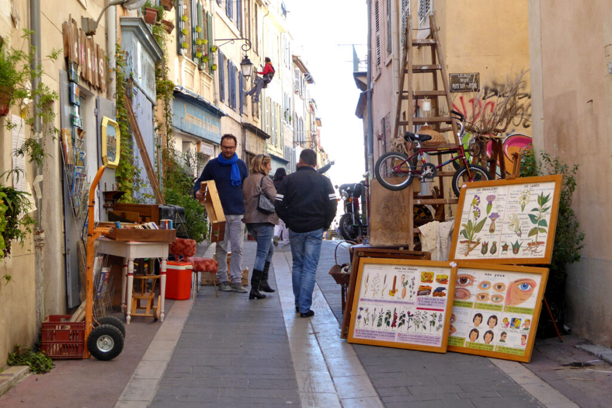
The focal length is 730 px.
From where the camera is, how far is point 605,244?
20.5 ft

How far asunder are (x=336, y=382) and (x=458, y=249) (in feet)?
6.43

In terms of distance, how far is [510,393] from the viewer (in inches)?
195

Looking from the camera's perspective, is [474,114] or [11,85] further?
[474,114]

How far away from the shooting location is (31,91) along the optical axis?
5770 mm

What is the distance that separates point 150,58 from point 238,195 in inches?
215

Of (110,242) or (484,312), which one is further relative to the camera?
(110,242)

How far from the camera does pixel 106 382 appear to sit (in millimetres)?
5156

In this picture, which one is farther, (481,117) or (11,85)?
(481,117)

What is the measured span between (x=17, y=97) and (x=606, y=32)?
469 cm

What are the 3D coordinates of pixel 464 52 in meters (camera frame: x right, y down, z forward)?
(2.52, -2.41, 11.73)

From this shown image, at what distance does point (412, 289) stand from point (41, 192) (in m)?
3.32

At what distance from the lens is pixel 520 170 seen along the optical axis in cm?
773

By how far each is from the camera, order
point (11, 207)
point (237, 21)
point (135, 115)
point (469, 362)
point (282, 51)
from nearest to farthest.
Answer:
1. point (11, 207)
2. point (469, 362)
3. point (135, 115)
4. point (237, 21)
5. point (282, 51)

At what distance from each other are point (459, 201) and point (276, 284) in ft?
13.0

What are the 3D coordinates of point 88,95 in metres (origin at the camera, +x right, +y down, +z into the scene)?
(-2.63, -1.32, 8.90)

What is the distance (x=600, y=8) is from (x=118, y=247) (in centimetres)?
497

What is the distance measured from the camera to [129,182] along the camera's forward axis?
1069 centimetres

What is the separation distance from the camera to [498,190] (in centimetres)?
670

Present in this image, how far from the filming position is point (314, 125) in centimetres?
7525

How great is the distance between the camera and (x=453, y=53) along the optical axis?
11727 millimetres

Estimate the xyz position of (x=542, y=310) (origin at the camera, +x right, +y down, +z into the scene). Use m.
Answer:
(2.19, 0.99, 6.80)

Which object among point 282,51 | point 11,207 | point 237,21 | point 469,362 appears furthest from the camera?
point 282,51
